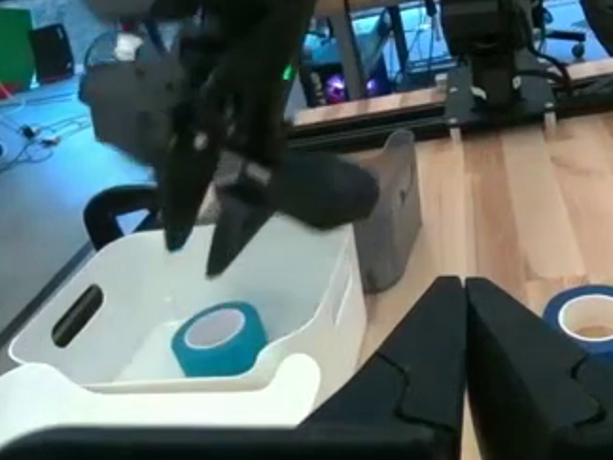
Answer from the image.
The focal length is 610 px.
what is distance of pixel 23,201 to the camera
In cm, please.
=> The camera is 354 centimetres from pixel 23,201.
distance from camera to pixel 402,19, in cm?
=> It's 301 centimetres away.
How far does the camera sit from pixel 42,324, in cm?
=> Somewhere near 43 centimetres.
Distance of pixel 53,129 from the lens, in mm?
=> It's about 4443 millimetres away.
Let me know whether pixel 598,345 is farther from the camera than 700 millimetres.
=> No
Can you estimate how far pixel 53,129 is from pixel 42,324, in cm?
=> Roughly 436 centimetres in a straight line.
